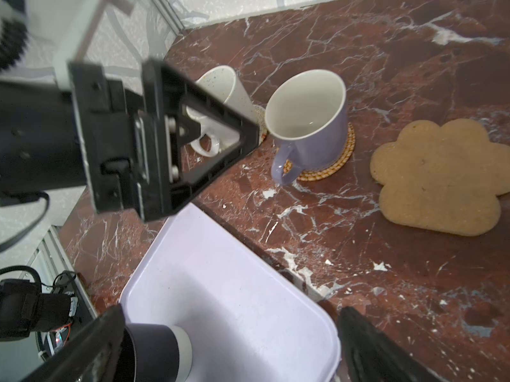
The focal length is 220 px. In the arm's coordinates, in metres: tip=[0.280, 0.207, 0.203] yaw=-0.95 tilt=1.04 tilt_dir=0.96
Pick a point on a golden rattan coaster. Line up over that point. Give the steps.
Golden rattan coaster: pixel (308, 175)
Where the gripper would land: (310, 312)
Error right in the picture ≈ 0.027 m
Error up in the picture ≈ 0.158 m
Picture right, in the arm's axes = (cos(yaw), sin(yaw)) = (cos(-0.95), sin(-0.95)) = (0.582, -0.813)
Picture up, in the arm's axes = (-sin(yaw), cos(yaw)) = (0.813, 0.582)
Move = error right × picture right + error up × picture up = 0.027 × (0.582, -0.813) + 0.158 × (0.813, 0.582) = (0.144, 0.070) m
Goal = tip + move = (0.280, 0.207) + (0.144, 0.070) = (0.424, 0.277) m
Length of the move = √(0.144² + 0.070²) = 0.160 m
Lined up before moving (within 0.02 m)? 0.160 ≥ 0.02, so no
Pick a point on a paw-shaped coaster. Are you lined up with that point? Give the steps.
Paw-shaped coaster: pixel (444, 171)
Where the gripper would land: (310, 312)
Error right in the picture ≈ 0.158 m
Error up in the picture ≈ 0.121 m
Picture right, in the arm's axes = (cos(yaw), sin(yaw)) = (cos(-0.95), sin(-0.95)) = (0.582, -0.813)
Picture up, in the arm's axes = (-sin(yaw), cos(yaw)) = (0.813, 0.582)
Move = error right × picture right + error up × picture up = 0.158 × (0.582, -0.813) + 0.121 × (0.813, 0.582) = (0.190, -0.058) m
Goal = tip + move = (0.280, 0.207) + (0.190, -0.058) = (0.470, 0.149) m
Length of the move = √(0.190² + (-0.058)²) = 0.199 m
Lined up (within 0.02 m)? 0.199 ≥ 0.02, so no
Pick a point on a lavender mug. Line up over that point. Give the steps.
Lavender mug: pixel (316, 101)
Where the gripper would land: (310, 312)
Error right in the picture ≈ 0.060 m
Error up in the picture ≈ 0.229 m
Picture right, in the arm's axes = (cos(yaw), sin(yaw)) = (cos(-0.95), sin(-0.95)) = (0.582, -0.813)
Picture up, in the arm's axes = (-sin(yaw), cos(yaw)) = (0.813, 0.582)
Move = error right × picture right + error up × picture up = 0.060 × (0.582, -0.813) + 0.229 × (0.813, 0.582) = (0.221, 0.084) m
Goal = tip + move = (0.280, 0.207) + (0.221, 0.084) = (0.501, 0.291) m
Length of the move = √(0.221² + 0.084²) = 0.236 m
Lined up before moving (within 0.02 m)? 0.236 ≥ 0.02, so no
